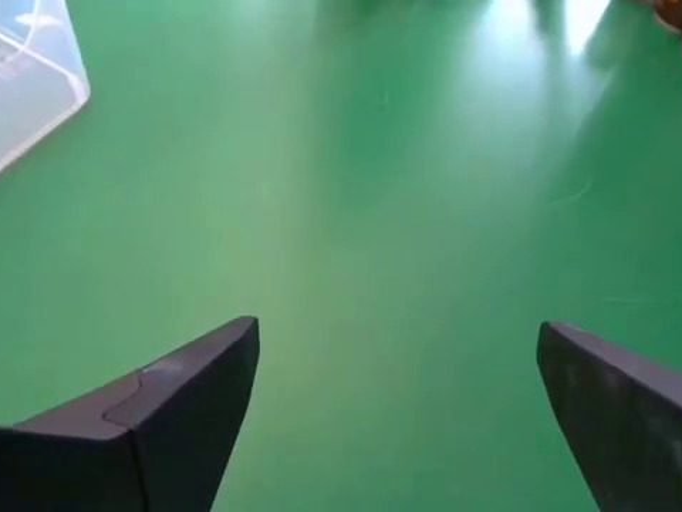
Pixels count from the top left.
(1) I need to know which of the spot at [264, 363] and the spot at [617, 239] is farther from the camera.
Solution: the spot at [617, 239]
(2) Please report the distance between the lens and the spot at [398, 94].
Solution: approx. 0.348 m
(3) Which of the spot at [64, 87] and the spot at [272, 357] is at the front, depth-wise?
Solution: the spot at [272, 357]
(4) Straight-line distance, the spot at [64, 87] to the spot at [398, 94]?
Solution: approx. 0.223 m
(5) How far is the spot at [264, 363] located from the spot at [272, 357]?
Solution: approx. 0.005 m
